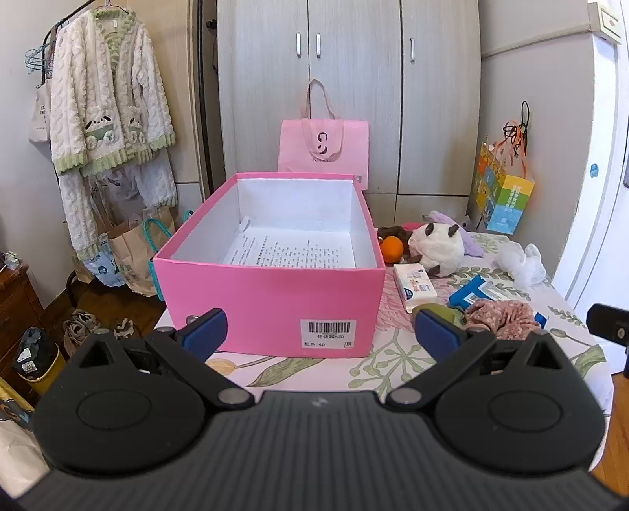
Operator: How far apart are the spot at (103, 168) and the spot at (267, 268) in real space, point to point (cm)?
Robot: 96.2
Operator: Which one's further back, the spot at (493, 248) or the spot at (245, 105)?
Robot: spot at (245, 105)
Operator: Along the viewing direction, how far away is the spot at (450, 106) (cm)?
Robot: 100.1
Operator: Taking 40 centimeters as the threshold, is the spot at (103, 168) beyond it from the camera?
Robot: yep
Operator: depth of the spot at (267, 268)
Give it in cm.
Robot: 22.8
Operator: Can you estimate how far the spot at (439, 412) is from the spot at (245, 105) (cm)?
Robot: 116.1
